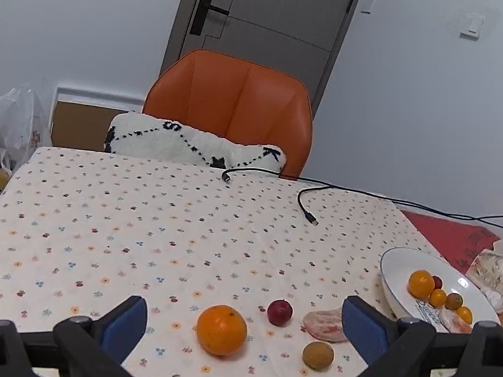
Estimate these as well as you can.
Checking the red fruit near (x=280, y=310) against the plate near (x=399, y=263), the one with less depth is the red fruit.
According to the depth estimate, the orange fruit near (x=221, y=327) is 0.272 meters from the camera.
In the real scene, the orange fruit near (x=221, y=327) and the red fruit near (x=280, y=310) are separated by 0.079 meters, point to point.
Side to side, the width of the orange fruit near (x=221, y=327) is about 0.041 meters.
